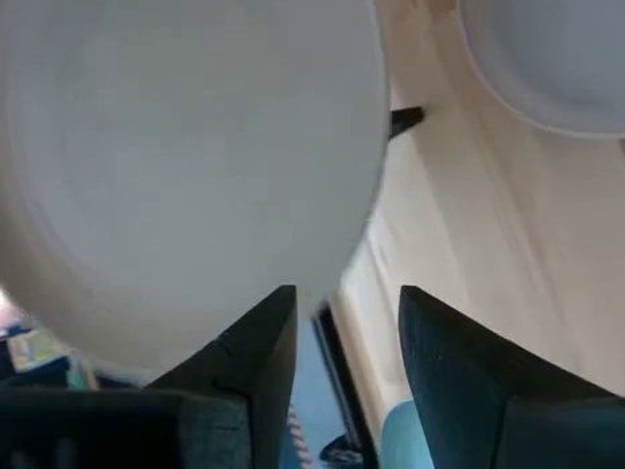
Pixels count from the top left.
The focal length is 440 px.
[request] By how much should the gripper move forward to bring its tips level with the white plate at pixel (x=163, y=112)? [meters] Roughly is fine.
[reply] That'd be 0.10 meters.
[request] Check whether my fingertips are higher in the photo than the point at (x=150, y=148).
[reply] No.
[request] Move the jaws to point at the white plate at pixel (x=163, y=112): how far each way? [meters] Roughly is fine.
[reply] 0.08 meters left and 0.04 meters up should do it.
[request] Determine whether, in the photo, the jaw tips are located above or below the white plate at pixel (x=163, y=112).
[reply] In the photo, the jaw tips are below the white plate at pixel (x=163, y=112).
